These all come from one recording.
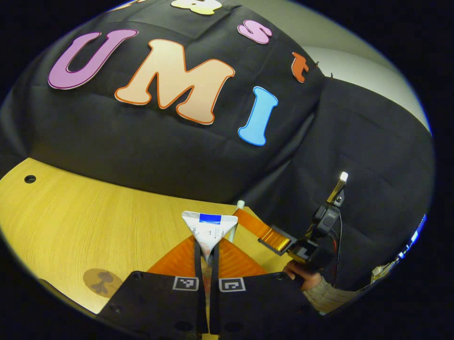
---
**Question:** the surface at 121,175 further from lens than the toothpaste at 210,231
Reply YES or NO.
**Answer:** YES.

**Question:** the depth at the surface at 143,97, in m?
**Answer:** 0.369 m or so.

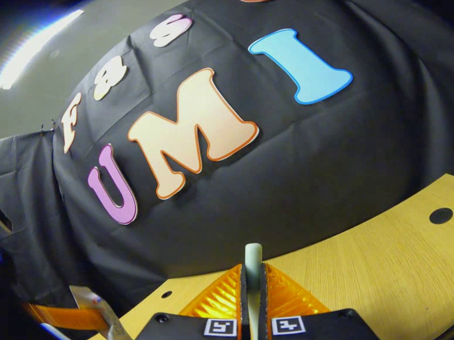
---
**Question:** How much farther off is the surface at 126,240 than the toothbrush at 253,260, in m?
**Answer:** Approximately 0.596 m.

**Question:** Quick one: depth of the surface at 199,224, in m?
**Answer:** Looks like 0.568 m.

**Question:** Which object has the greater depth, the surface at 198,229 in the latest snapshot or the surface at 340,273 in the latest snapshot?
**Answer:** That would be the surface at 198,229 in the latest snapshot.

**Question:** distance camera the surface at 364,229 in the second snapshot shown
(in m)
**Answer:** The depth is 0.321 m.

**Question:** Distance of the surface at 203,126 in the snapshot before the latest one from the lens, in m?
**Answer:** Approximately 0.525 m.

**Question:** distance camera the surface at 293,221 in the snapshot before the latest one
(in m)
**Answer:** Roughly 0.781 m from the viewpoint.

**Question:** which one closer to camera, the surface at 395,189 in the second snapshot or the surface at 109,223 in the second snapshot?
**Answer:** The surface at 395,189 in the second snapshot is nearer.

